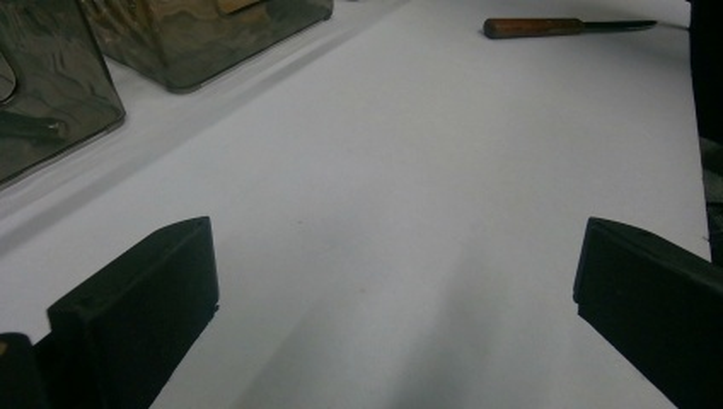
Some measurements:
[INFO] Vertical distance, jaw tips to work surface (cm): 3.7
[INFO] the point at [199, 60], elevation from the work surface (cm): 1.5
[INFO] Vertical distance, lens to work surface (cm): 12.4
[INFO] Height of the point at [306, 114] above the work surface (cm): 0.0
